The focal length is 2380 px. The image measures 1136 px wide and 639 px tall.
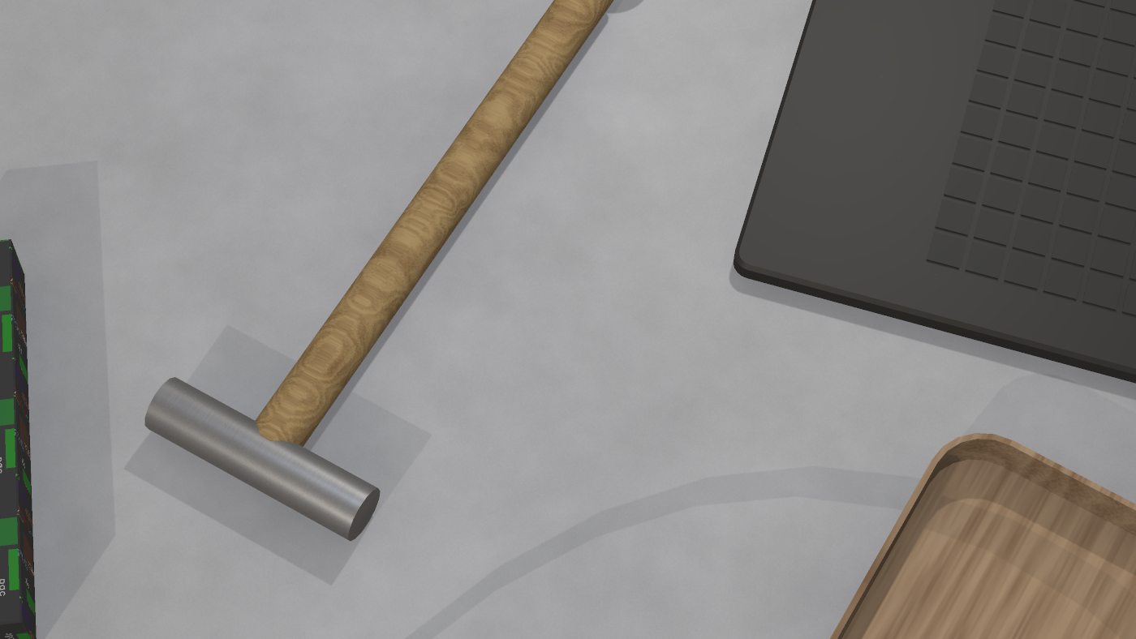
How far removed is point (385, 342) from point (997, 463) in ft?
0.956

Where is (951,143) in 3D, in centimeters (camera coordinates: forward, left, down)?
(117.1, -18.8, -8.6)

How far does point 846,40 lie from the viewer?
47.20 inches

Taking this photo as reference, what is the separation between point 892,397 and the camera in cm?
112.0

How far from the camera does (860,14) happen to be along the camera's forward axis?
1207mm

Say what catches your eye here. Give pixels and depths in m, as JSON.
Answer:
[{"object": "hammer", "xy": [371, 302], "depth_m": 1.110}]

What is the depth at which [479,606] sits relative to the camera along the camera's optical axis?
1.067 metres

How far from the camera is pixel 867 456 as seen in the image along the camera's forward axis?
1.105 metres

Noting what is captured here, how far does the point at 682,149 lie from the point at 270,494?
0.273 m

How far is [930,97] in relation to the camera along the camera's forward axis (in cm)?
118.4

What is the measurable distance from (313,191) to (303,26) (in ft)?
0.322

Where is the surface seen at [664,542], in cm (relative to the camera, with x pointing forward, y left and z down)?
(108.3, -4.4, 10.2)

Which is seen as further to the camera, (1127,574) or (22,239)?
(22,239)

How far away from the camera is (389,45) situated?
1.207 m

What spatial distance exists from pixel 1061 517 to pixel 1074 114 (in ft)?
0.701

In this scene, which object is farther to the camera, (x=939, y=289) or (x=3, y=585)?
(x=939, y=289)

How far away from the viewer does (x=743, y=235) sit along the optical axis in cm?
114.5

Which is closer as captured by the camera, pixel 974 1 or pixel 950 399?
pixel 950 399
